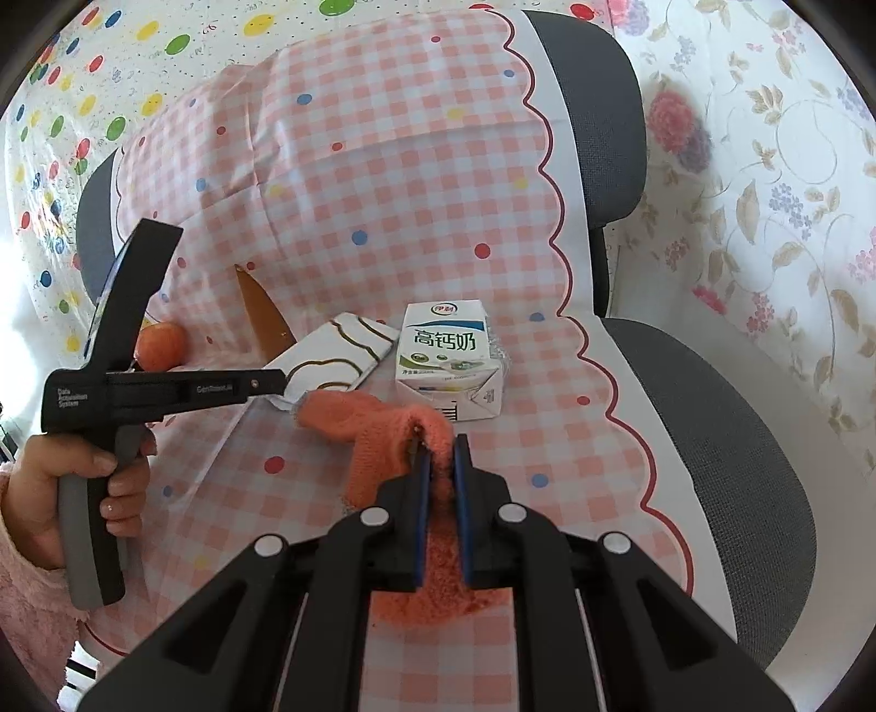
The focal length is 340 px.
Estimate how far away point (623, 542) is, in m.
0.062
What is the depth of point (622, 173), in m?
0.248
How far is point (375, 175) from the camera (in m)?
0.266
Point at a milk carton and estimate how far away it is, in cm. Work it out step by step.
Location: (448, 367)
Edges: (396, 360), (502, 360)
Size in pixels = 502 − 396 = 106 px
Actual size ≈ 7.0 cm
Distance from the camera = focal length × actual size / size in pixels = 340 × 7.0 / 106 = 22.5 cm
